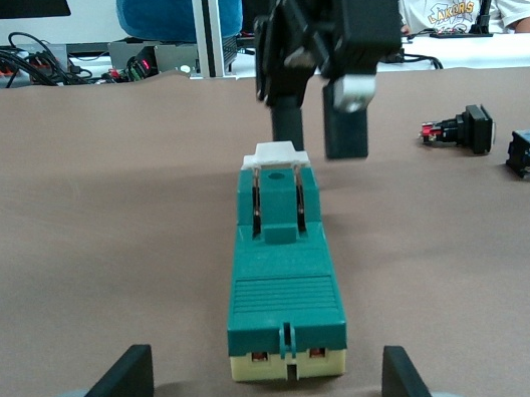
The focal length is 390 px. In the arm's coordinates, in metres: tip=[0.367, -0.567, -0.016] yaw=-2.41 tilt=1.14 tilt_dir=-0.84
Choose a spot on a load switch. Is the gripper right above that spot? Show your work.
Load switch: at (283, 279)
Going straight down, the gripper lands at: (266, 368)
Error right in the picture ≈ 0.008 m
Error up in the picture ≈ 0.015 m
Picture right, in the arm's axes = (cos(yaw), sin(yaw)) = (cos(-2.41), sin(-2.41)) = (-0.744, -0.668)
Picture up, in the arm's axes = (-sin(yaw), cos(yaw)) = (0.668, -0.744)
Move = error right × picture right + error up × picture up = 0.008 × (-0.744, -0.668) + 0.015 × (0.668, -0.744) = (0.004, -0.017) m
Goal = tip + move = (0.367, -0.567) + (0.004, -0.017) = (0.371, -0.584) m
Distance to move = √(0.004² + (-0.017)²) = 0.017 m
Lined up (within 0.02 m)? 0.017 < 0.02, so yes
